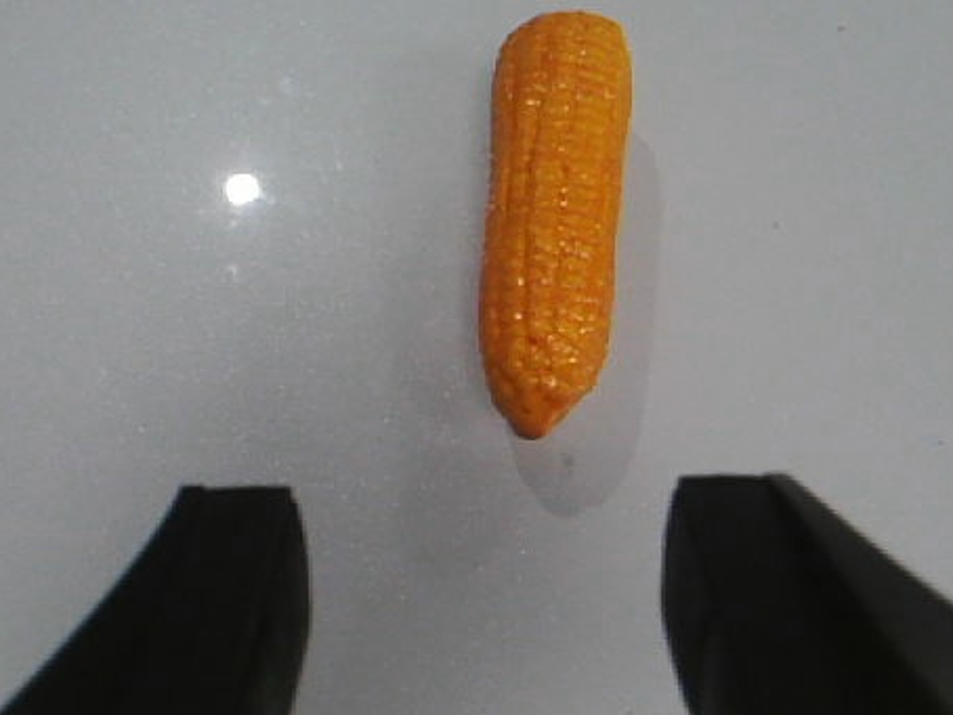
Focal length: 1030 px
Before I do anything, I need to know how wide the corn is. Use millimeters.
~37mm
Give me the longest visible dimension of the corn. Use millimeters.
~131mm
